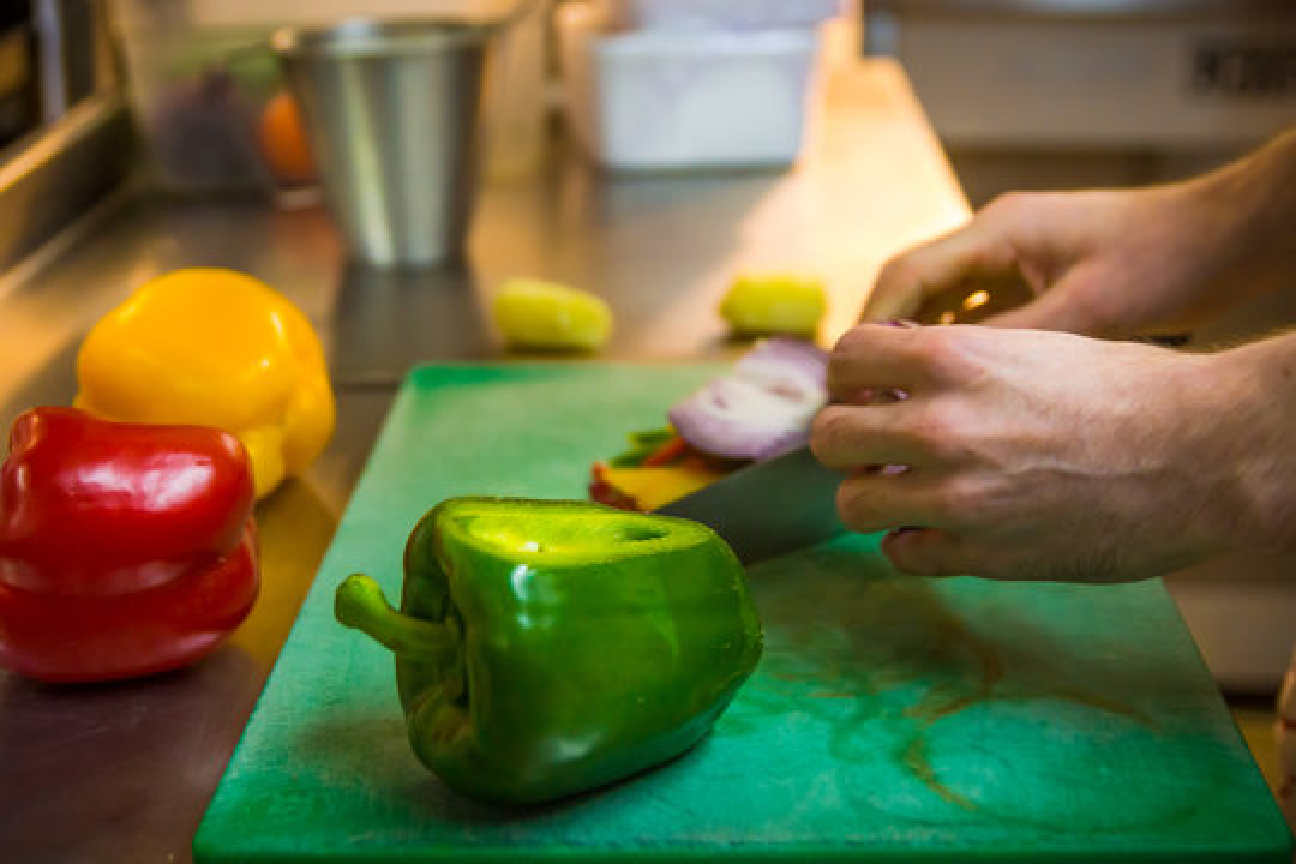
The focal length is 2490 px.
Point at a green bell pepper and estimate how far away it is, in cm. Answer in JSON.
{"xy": [558, 642], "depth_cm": 71.0}
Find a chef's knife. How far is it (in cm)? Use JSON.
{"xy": [769, 507], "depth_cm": 86.1}
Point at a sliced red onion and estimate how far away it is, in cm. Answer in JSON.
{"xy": [757, 402], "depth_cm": 90.4}
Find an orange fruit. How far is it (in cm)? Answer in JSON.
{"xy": [284, 140], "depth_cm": 132.5}
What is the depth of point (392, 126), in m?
1.150
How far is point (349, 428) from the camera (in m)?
1.007
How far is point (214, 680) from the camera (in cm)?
79.6
